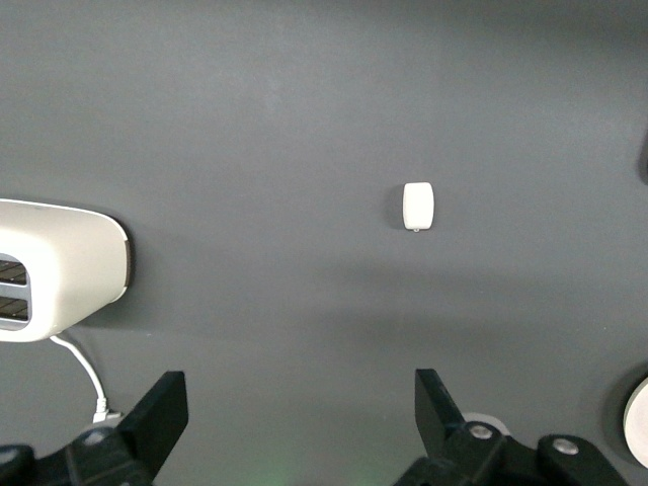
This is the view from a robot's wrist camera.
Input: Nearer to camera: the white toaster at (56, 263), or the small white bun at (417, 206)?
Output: The white toaster.
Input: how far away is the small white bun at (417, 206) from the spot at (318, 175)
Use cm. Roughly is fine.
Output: Approximately 14 cm.
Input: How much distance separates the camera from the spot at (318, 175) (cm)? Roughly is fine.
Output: Approximately 53 cm.
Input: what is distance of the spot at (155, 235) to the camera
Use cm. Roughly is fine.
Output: Approximately 56 cm.
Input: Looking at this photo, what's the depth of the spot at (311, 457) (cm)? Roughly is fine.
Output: Approximately 63 cm.
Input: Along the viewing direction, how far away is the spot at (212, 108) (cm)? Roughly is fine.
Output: Approximately 52 cm.
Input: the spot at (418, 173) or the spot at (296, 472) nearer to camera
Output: The spot at (418, 173).
